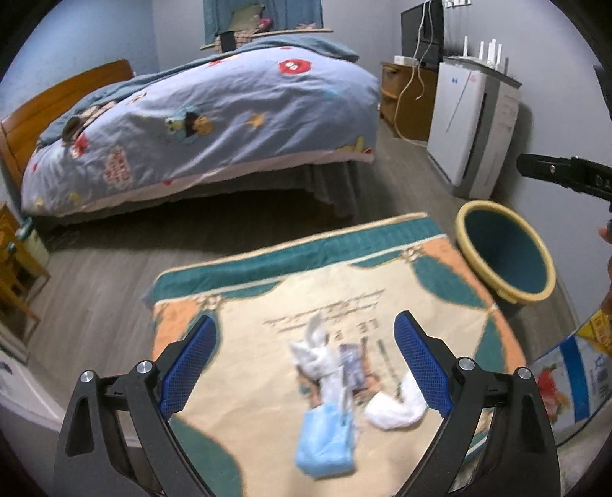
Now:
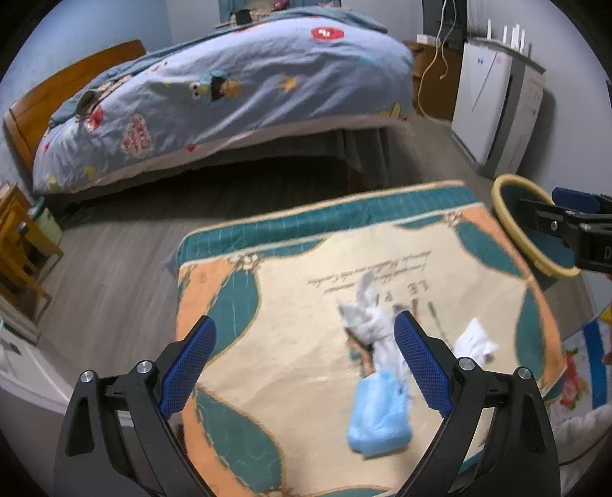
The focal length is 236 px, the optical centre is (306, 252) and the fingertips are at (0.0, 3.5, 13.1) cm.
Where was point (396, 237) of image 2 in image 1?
[350, 277]
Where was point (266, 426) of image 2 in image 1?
[228, 447]
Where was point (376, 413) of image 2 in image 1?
[320, 440]
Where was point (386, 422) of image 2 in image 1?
[328, 449]
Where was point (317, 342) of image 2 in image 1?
[271, 377]
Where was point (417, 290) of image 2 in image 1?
[367, 328]
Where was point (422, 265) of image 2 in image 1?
[373, 304]
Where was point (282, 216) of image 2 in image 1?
[244, 258]
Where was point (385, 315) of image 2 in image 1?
[330, 354]
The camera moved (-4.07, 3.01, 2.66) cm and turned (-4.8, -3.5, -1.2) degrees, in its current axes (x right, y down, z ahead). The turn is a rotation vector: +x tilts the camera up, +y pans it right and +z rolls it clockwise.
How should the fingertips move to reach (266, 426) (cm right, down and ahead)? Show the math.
Match in image 1: (228, 447)
Lens distortion: too large to triangulate
Depth ≈ 18.3 cm
Right of the camera ≈ -4.0 cm
Down from the camera ≈ 17.1 cm
From the fingertips = (right, down, depth) - fingertips = (-4.0, 17.1, 18.3) - (0.0, 3.5, 13.1) = (-4.0, 13.6, 5.2) cm
If I closed now, would that point be between the fingertips? no
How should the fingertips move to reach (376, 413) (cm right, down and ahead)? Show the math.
Match in image 1: (320, 440)
Lens distortion: too large to triangulate
Depth ≈ 16.4 cm
Right of the camera ≈ 6.1 cm
Down from the camera ≈ 14.0 cm
From the fingertips = (right, down, depth) - fingertips = (6.1, 14.0, 16.4) - (0.0, 3.5, 13.1) = (6.1, 10.5, 3.3) cm
If I closed now, would that point be between the fingertips? no
